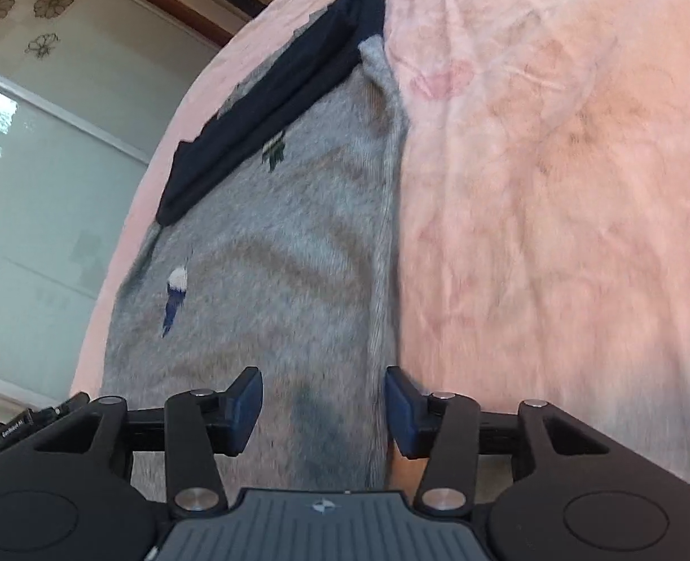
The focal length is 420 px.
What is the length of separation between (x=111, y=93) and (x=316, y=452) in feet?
4.477

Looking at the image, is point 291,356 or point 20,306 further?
point 20,306

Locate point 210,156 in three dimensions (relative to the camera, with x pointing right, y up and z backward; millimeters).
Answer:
(-143, 134, -423)

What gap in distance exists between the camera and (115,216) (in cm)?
101.4

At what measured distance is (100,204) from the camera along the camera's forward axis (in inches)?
38.85

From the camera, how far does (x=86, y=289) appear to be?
0.911 m

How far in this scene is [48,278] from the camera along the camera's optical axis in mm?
841

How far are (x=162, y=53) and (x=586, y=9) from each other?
5.182ft

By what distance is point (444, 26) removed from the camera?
22.4 centimetres

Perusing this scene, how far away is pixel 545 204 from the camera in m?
0.134

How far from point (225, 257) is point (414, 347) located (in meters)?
0.210

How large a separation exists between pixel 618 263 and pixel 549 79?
0.294ft

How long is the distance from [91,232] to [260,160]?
838mm

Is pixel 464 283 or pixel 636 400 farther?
pixel 464 283

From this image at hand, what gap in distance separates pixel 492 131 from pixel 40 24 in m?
1.547

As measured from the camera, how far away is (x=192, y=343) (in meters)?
0.308

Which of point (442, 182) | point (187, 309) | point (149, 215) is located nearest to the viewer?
point (442, 182)

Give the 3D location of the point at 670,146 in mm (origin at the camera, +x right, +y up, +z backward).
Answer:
(109, 44, -103)

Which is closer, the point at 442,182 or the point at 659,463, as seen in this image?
the point at 659,463

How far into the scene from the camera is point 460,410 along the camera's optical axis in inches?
3.58

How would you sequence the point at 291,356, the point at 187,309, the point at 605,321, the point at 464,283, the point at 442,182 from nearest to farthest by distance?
1. the point at 605,321
2. the point at 464,283
3. the point at 442,182
4. the point at 291,356
5. the point at 187,309

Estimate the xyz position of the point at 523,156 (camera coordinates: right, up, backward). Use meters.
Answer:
(0.070, 0.048, -0.149)

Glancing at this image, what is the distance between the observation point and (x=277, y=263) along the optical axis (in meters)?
0.261
